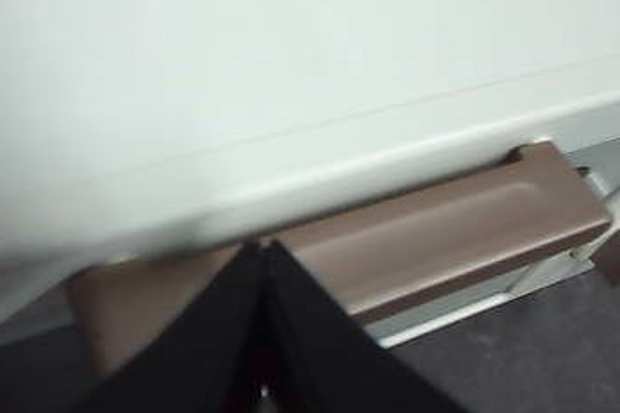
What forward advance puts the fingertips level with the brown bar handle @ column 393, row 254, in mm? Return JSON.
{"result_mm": 55}
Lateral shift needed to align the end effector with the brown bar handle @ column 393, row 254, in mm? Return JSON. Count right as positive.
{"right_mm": 29}
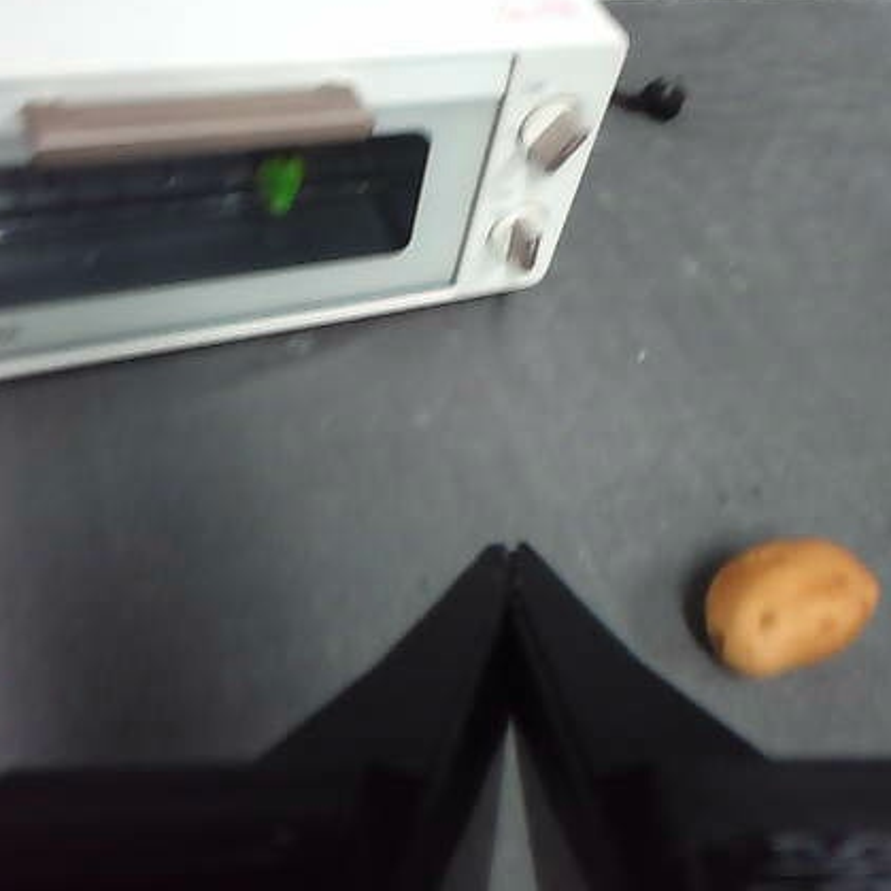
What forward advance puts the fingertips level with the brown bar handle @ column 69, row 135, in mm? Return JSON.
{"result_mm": 267}
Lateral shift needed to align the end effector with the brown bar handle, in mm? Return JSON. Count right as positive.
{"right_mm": -165}
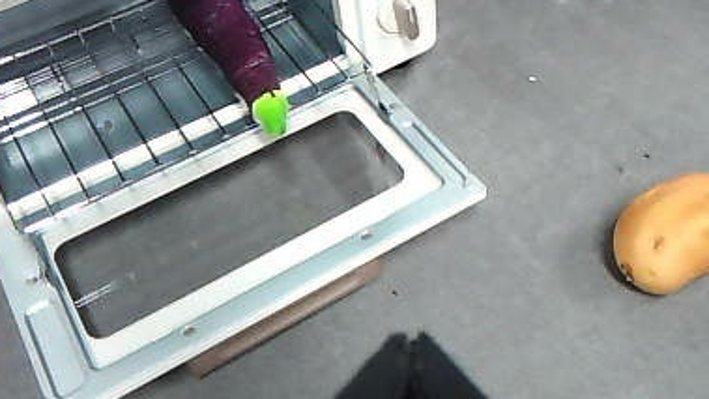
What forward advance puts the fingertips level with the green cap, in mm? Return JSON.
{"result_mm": 413}
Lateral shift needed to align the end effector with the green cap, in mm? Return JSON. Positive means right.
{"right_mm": -87}
